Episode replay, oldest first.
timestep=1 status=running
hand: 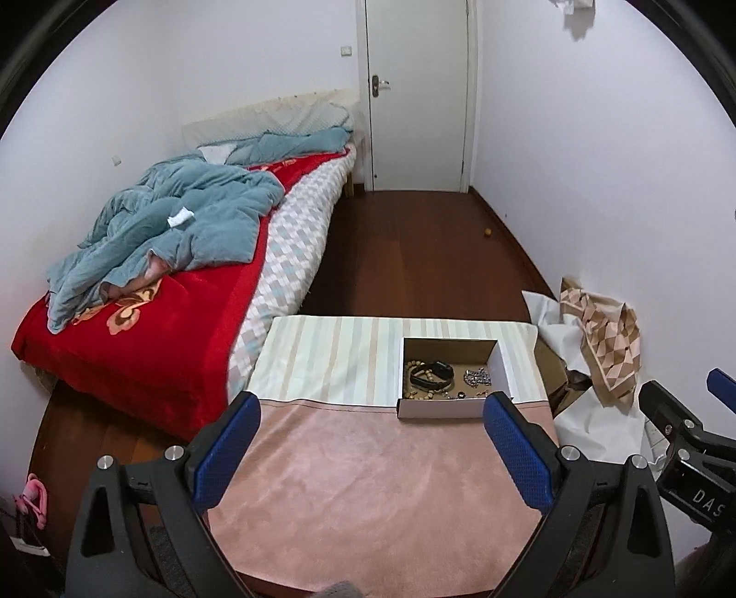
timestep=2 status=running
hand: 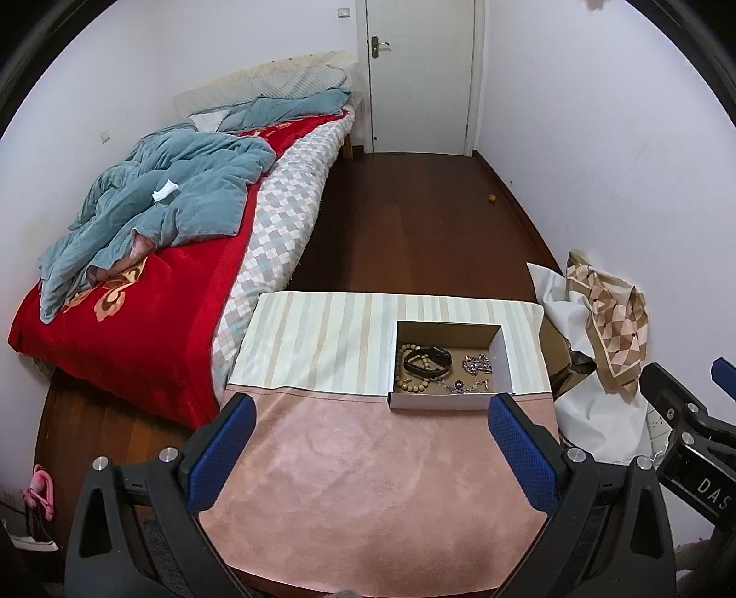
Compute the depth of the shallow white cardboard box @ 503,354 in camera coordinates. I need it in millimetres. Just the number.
402
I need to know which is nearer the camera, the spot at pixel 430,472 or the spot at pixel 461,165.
spot at pixel 430,472
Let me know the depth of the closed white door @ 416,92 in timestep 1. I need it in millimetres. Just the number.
1712
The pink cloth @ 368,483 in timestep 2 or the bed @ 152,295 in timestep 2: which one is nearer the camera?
pink cloth
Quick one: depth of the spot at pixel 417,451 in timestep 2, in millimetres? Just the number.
378
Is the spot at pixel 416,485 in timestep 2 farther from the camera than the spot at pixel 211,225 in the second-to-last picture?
no
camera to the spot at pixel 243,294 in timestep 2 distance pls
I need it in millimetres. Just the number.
540
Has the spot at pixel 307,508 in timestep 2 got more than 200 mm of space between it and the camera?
yes
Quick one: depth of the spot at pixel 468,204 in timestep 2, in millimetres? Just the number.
1591
